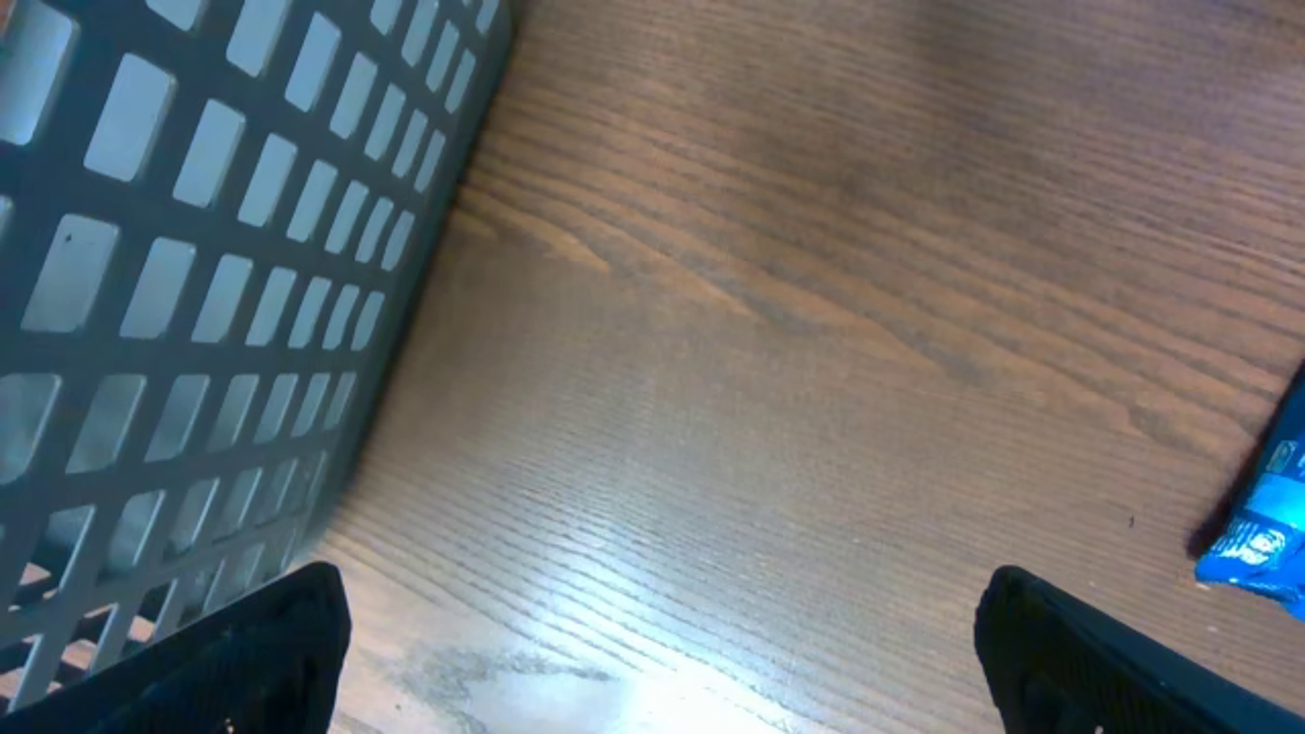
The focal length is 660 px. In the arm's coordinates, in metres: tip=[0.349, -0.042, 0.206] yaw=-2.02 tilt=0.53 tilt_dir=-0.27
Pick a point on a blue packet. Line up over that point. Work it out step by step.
Blue packet: pixel (1253, 559)
Spot straight below the gripper: (701, 470)
Offset right in the picture ≈ 0.225 m
Offset up in the picture ≈ -0.029 m
Picture right, in the arm's axes = (cos(yaw), sin(yaw)) = (cos(-2.02), sin(-2.02)) = (-0.434, -0.901)
Picture up, in the arm's axes = (-sin(yaw), cos(yaw)) = (0.901, -0.434)
Move = offset right × picture right + offset up × picture up = 0.225 × (-0.434, -0.901) + (-0.029) × (0.901, -0.434) = (-0.124, -0.190) m
Goal = tip + move = (0.349, -0.042) + (-0.124, -0.190) = (0.225, -0.232) m
Length of the move = √((-0.124)² + (-0.190)²) = 0.227 m
Lined up to begin with (within 0.02 m)? 0.227 ≥ 0.02, so no
